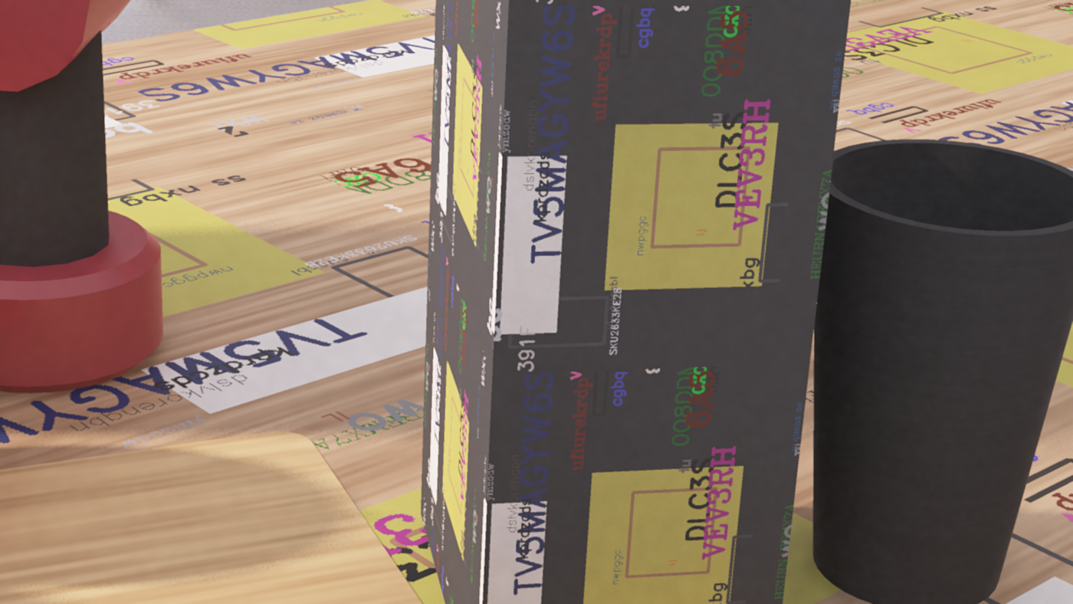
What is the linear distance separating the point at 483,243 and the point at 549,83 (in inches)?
1.67

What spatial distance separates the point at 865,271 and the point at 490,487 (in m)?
0.105

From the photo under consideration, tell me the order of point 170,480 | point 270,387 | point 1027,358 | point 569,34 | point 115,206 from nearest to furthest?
point 569,34 → point 1027,358 → point 170,480 → point 270,387 → point 115,206

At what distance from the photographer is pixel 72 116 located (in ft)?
1.819

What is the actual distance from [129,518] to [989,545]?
21.6 centimetres

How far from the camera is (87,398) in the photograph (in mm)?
567

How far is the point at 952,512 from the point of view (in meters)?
0.467

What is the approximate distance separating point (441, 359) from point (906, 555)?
0.400 ft

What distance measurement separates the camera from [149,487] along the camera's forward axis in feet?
1.705

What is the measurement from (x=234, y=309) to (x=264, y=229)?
0.072 metres

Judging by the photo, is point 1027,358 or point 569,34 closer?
point 569,34

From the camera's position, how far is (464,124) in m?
0.421

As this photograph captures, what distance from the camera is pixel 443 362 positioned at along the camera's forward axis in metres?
0.463

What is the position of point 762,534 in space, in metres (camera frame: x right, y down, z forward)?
(0.049, 0.050, 0.423)

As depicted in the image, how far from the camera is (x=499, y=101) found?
1.243 ft

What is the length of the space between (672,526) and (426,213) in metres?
0.321

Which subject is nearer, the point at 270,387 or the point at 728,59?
the point at 728,59

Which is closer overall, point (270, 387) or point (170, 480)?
point (170, 480)

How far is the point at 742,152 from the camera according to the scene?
387 mm

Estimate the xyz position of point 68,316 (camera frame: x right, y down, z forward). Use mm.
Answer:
(-133, 4, 558)

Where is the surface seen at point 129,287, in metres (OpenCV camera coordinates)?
(-0.118, -0.004, 0.570)

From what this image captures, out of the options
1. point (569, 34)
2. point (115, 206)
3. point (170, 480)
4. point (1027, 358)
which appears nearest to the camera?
point (569, 34)

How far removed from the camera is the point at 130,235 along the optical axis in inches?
23.28
